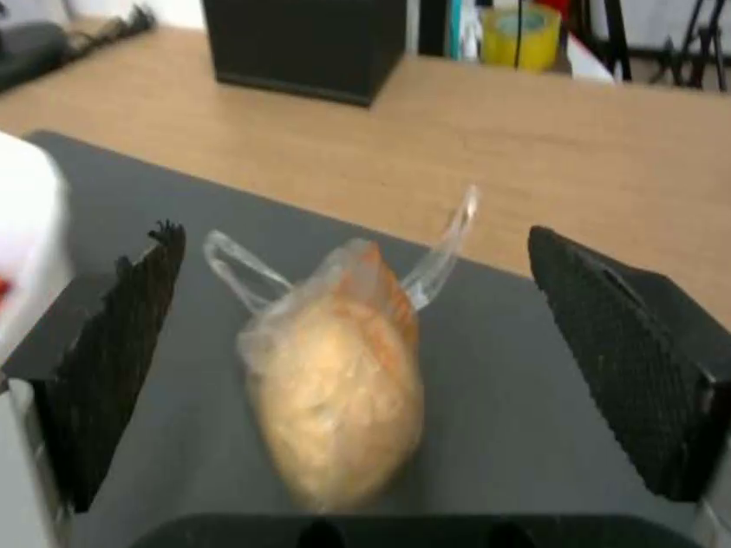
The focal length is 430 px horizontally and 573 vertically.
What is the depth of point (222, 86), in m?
0.502
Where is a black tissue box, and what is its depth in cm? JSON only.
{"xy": [309, 22], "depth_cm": 43.5}
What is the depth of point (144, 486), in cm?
21.1
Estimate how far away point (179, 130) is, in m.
0.441
